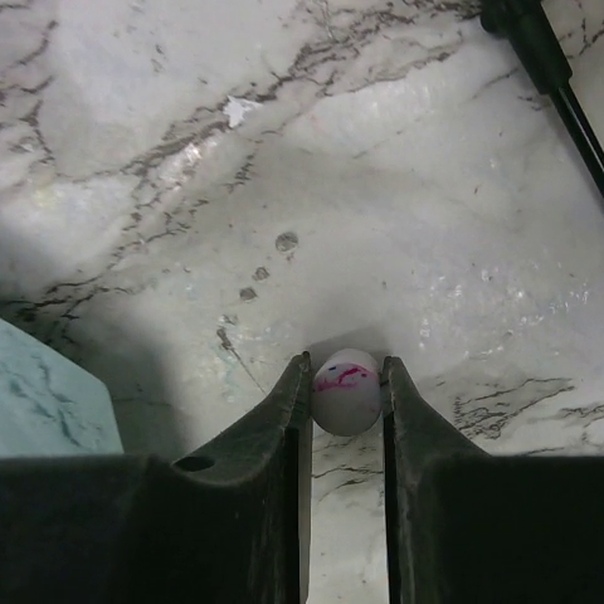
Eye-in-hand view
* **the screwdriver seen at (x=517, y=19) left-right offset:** right: 4.1cm
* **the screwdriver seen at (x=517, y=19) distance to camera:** 12.0cm
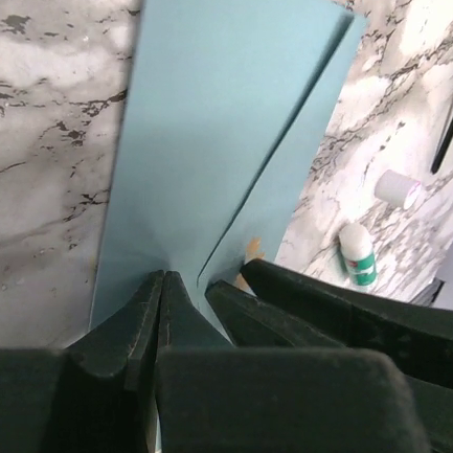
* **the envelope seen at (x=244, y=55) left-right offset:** right: 2.7cm
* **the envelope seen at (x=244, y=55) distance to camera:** 13.1cm
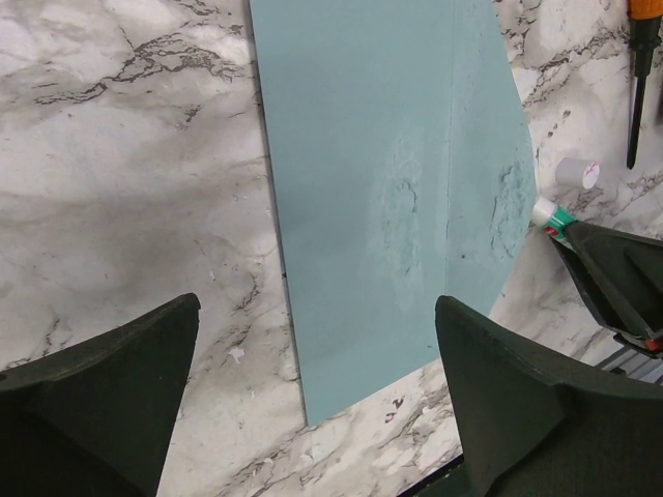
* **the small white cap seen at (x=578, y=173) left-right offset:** right: 17.9cm
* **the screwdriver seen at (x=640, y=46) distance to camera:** 28.9cm
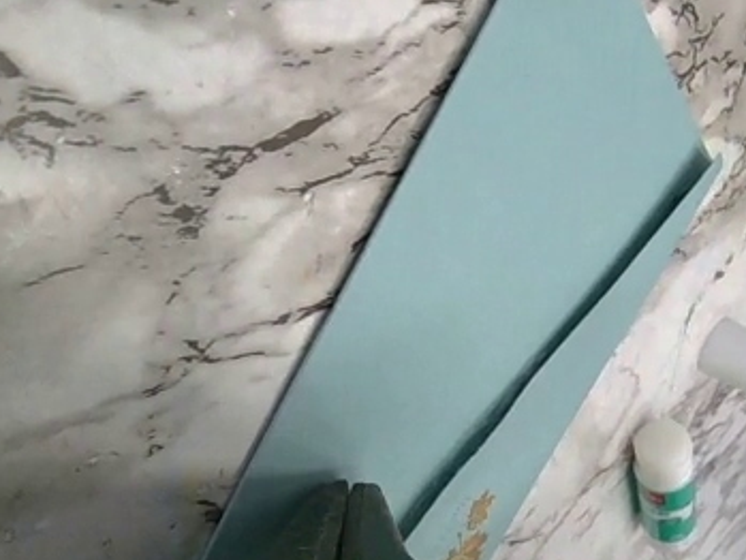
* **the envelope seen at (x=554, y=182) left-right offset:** right: 3.9cm
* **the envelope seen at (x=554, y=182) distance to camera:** 15.8cm
